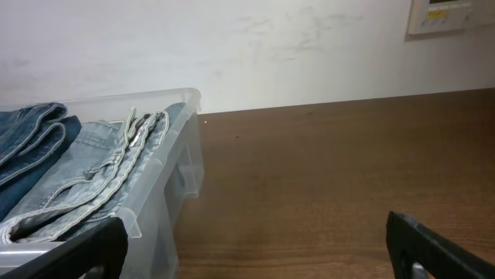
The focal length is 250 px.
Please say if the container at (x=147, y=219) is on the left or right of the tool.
left
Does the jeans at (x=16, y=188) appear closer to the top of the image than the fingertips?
yes
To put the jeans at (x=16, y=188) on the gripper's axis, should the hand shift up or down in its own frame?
down
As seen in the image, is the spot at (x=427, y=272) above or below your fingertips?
below
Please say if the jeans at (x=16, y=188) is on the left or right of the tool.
left
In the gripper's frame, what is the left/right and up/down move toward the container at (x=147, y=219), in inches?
3.0 in to the left / 2.6 in down
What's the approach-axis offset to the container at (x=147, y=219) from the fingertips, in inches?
~3.0 in
